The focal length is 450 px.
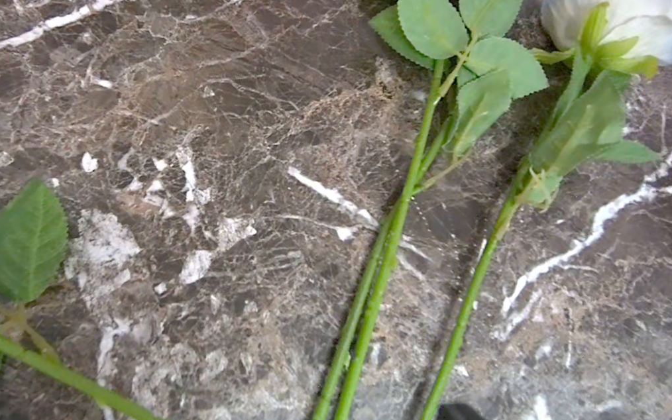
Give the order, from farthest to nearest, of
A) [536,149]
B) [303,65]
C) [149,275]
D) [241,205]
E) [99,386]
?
[536,149] > [303,65] > [241,205] > [149,275] > [99,386]

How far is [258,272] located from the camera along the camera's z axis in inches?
8.48

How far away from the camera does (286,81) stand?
24.8 centimetres

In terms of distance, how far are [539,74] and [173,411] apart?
0.263 meters

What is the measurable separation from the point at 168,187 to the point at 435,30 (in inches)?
6.71

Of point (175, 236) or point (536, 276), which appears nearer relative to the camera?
point (175, 236)

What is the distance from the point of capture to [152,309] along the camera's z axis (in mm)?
190

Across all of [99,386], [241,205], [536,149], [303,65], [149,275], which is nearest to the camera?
[99,386]

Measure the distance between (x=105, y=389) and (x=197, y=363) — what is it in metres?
0.042

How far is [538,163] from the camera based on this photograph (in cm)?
27.8

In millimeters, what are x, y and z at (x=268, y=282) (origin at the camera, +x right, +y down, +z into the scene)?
(-34, 33, 216)

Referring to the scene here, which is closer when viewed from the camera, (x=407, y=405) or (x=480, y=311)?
(x=407, y=405)

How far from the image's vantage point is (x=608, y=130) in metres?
0.276

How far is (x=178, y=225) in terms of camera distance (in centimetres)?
20.3

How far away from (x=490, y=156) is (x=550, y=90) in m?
0.075

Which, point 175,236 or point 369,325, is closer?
point 175,236

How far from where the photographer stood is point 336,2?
0.913 feet

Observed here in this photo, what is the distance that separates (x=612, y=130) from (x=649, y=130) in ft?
0.341

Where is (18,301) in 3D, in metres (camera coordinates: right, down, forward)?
(-0.130, 0.036, 0.161)

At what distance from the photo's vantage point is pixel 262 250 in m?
0.219

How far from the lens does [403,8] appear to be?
25.8cm

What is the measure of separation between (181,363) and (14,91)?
145mm

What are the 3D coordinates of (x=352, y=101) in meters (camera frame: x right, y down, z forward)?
(0.007, -0.059, 0.264)
